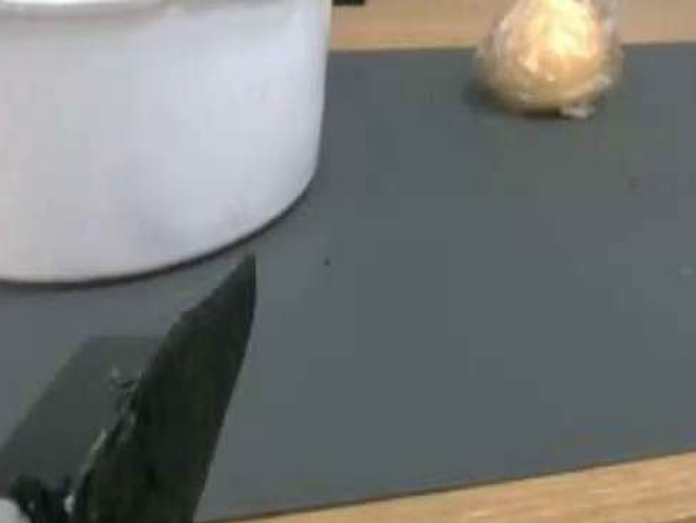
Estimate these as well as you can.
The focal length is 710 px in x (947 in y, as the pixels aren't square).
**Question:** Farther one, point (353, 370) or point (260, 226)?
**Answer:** Point (260, 226) is more distant.

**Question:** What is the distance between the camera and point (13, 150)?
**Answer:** Approximately 29.9 centimeters.

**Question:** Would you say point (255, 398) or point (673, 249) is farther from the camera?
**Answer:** Farther: point (673, 249)

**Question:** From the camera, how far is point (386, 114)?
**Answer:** About 46.7 centimeters from the camera.

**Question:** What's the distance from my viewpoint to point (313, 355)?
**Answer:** Roughly 28.0 centimeters from the viewpoint.

